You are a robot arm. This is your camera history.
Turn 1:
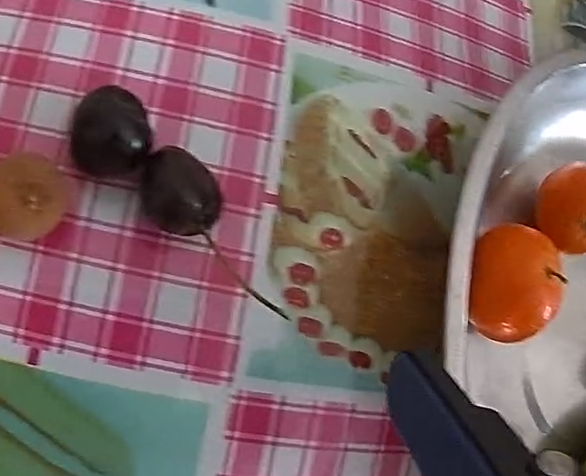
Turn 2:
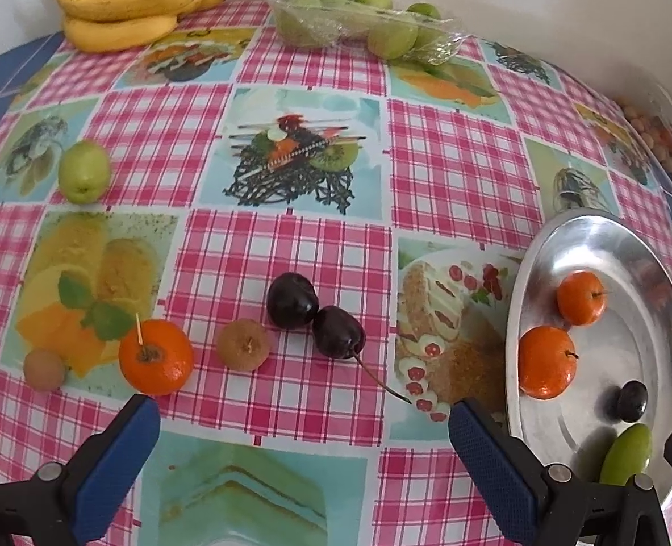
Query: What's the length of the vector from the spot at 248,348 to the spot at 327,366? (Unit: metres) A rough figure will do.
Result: 0.04 metres
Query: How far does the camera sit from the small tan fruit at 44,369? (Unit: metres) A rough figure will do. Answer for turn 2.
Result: 0.13 metres
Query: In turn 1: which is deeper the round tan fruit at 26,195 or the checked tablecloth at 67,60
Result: the checked tablecloth
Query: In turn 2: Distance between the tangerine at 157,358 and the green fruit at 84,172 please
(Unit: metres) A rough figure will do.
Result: 0.13 metres
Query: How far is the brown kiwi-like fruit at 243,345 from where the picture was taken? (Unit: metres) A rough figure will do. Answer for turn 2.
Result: 0.15 metres
